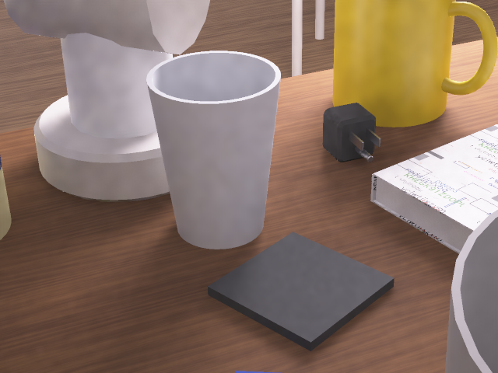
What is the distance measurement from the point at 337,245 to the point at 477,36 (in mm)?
2429

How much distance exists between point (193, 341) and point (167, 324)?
0.020m

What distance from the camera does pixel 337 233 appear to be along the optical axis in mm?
558

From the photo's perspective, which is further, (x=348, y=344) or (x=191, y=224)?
(x=191, y=224)

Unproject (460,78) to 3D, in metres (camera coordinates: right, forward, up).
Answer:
(0.173, 0.757, 0.089)

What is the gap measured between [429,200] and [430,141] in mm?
120

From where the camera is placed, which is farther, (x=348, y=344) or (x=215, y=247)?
(x=215, y=247)

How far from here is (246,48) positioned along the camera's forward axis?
9.140 ft

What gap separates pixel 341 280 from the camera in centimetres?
50.5

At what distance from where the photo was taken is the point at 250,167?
51.8cm

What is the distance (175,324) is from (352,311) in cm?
9.3

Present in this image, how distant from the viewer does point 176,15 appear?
561 mm

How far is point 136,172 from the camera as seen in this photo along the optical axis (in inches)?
22.91

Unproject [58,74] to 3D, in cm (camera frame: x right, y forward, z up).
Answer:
(-54.4, 264.0, 32.0)

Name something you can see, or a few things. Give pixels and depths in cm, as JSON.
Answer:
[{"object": "cup", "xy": [216, 142], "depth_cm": 50.1}, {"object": "plug", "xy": [349, 133], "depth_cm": 62.2}]

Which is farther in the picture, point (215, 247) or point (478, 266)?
point (215, 247)

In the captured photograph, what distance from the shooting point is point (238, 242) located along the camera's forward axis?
21.47 inches

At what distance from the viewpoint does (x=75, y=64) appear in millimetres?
581
